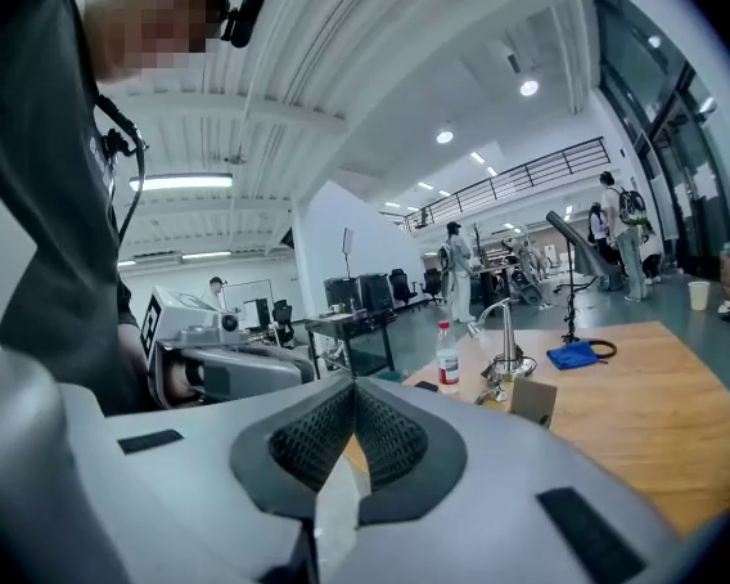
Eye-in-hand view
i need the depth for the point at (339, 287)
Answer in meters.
3.34 m

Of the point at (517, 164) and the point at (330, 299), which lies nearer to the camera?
the point at (330, 299)

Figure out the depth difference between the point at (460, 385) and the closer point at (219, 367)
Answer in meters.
0.47 m

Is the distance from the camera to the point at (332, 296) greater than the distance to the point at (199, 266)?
no

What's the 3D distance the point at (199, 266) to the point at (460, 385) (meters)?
5.71 m

